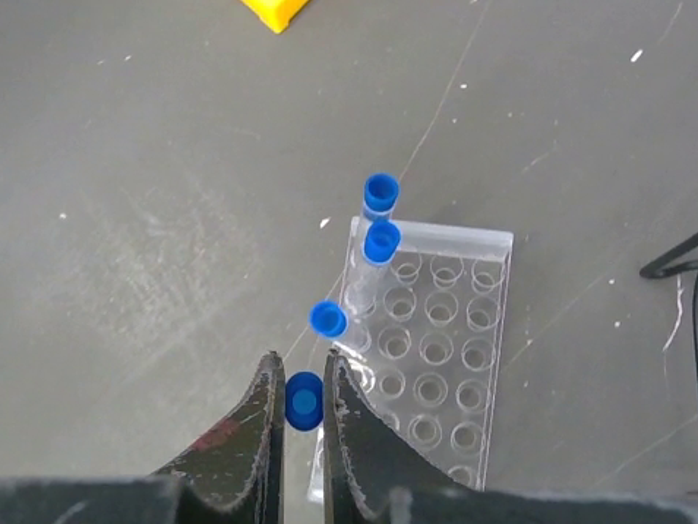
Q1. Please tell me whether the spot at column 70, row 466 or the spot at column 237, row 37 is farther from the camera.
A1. The spot at column 237, row 37.

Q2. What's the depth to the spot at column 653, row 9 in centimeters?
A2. Roughly 31.7 centimeters.

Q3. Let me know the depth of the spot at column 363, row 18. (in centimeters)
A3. Roughly 34.0 centimeters.

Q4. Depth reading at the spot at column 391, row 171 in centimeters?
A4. Roughly 31.6 centimeters.

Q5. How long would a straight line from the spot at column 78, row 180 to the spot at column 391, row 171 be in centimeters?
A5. Roughly 18.8 centimeters.

